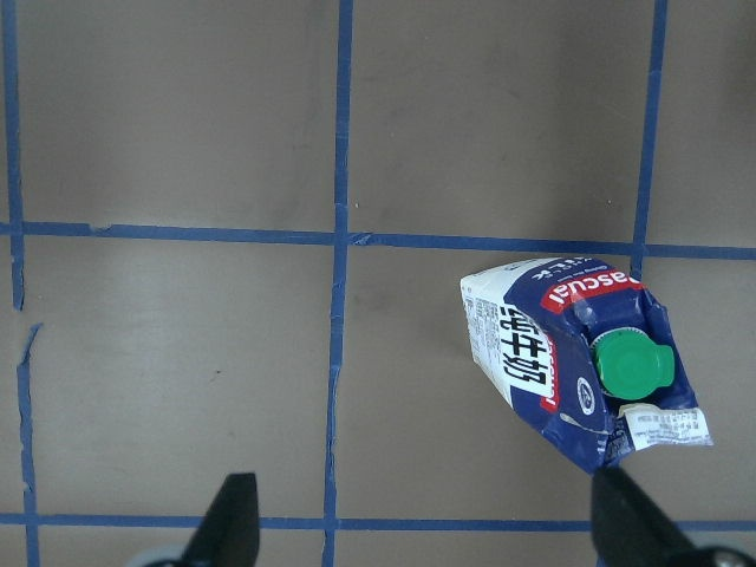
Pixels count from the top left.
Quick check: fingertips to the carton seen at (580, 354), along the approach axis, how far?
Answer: Approximately 10.2 cm.
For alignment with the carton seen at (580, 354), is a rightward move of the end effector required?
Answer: Yes.
